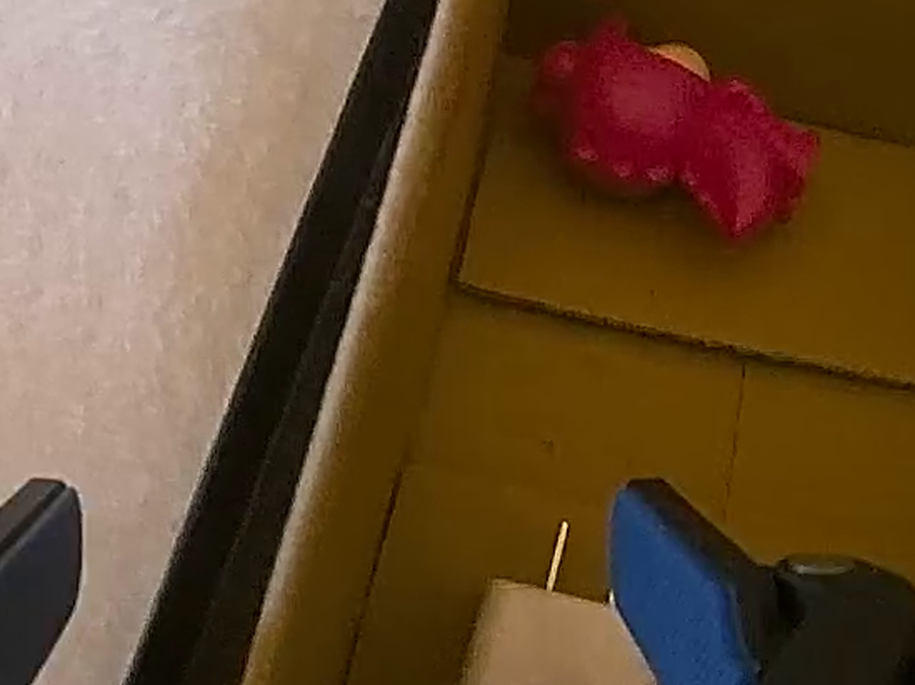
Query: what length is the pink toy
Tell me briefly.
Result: The actual length of the pink toy is close to 6.6 centimeters.
